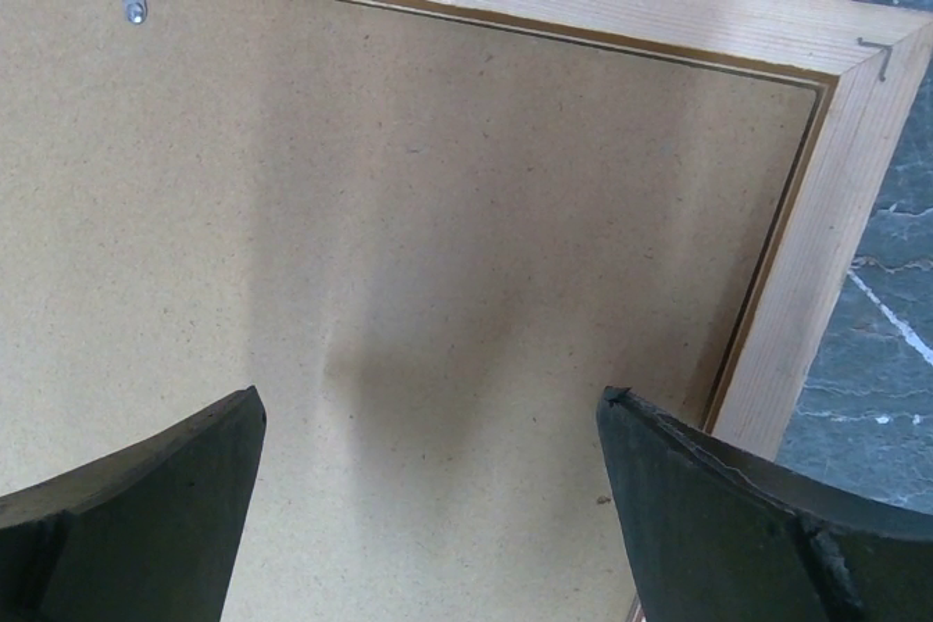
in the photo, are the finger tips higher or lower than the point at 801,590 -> higher
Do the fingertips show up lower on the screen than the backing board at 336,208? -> yes
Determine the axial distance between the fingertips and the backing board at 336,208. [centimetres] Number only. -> 5.2
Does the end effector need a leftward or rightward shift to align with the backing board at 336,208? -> left
